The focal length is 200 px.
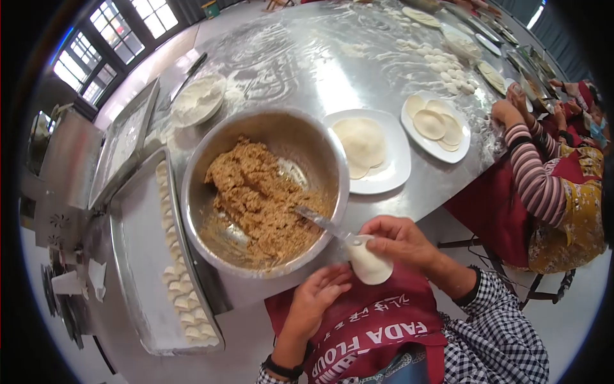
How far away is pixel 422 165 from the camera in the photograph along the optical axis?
1.160 ft

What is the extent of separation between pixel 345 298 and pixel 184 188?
361 mm

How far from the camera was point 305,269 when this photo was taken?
13.24 inches

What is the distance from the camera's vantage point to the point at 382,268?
249mm

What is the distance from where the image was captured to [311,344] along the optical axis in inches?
12.41

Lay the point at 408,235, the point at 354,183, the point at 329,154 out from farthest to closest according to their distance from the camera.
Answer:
the point at 354,183, the point at 329,154, the point at 408,235

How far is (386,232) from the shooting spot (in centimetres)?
26.6

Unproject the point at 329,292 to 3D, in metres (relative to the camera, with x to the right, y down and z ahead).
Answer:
(0.014, 0.124, 0.243)

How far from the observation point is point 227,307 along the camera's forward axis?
33.3 cm

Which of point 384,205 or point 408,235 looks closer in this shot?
point 408,235

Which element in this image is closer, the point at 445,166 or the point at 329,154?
the point at 329,154

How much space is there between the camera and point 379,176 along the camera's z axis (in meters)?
0.348

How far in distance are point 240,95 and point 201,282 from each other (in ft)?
1.454

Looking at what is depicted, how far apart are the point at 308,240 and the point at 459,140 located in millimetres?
392

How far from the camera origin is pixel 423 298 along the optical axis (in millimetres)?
331

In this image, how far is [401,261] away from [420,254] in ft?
0.088

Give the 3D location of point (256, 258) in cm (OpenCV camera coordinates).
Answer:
(-10.2, 9.5, 29.8)

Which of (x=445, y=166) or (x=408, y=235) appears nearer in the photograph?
(x=408, y=235)

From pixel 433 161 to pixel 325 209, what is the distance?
251 mm

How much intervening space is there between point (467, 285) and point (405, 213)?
181 mm

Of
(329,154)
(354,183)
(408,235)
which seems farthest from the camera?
(354,183)

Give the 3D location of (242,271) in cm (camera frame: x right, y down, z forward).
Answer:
(-11.1, 10.4, 25.4)

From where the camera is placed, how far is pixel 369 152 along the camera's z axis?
34.5cm
